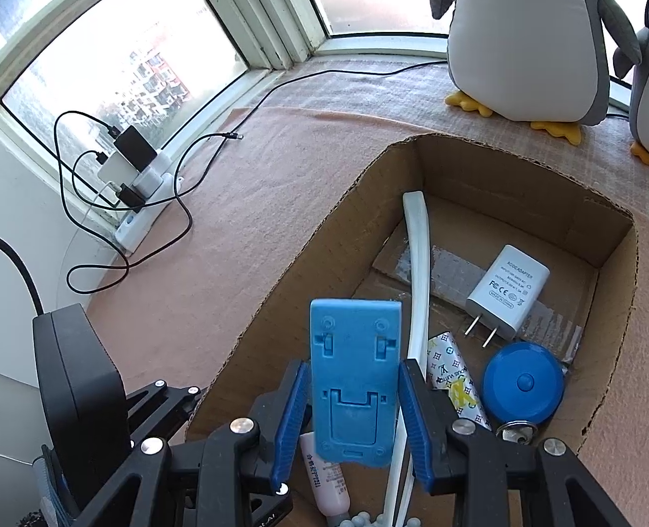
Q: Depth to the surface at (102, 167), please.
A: 33.4 centimeters
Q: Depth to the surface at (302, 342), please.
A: 19.8 centimeters
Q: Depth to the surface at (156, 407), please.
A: 16.9 centimeters
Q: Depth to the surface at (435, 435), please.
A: 7.0 centimeters
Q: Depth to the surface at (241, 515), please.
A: 4.7 centimeters
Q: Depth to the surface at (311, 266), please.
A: 18.3 centimeters
